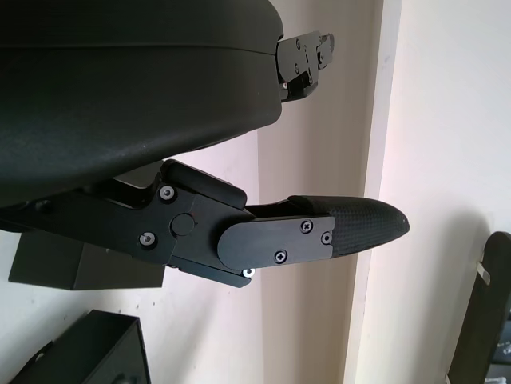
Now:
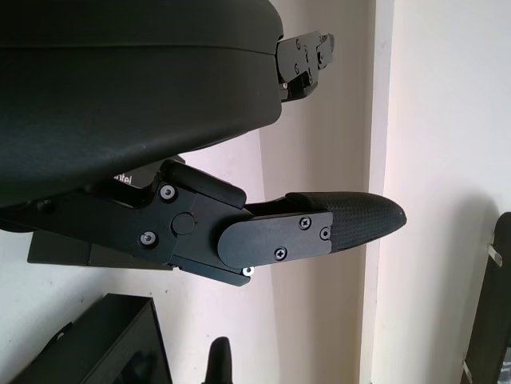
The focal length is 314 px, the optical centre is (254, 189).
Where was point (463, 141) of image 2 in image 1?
[459, 158]
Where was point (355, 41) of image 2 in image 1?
[358, 52]
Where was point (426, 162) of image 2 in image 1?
[422, 177]
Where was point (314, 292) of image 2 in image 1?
[302, 300]
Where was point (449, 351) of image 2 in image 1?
[433, 365]
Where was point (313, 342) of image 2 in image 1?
[299, 350]
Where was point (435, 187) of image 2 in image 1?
[429, 203]
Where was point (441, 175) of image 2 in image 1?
[435, 191]
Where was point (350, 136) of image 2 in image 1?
[347, 147]
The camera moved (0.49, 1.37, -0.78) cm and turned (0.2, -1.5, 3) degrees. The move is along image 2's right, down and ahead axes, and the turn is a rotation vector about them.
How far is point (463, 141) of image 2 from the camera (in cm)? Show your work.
Match in image 1: (459, 158)
Lens distortion: small
Without the rotation = (459, 158) rotated by (-0.2, 1.5, -3) degrees = (469, 147)
Shift in x = 469 - 463 = 6 px, too small to triangulate
Depth by eye ≈ 55.1 cm
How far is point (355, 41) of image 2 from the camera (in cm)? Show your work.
Match in image 1: (358, 52)
Lens distortion: small
Without the rotation = (358, 52) rotated by (-0.2, 1.5, -3) degrees = (360, 47)
Shift in y = 47 - 41 = 6 px, too small to triangulate
Depth by eye ≈ 52.8 cm
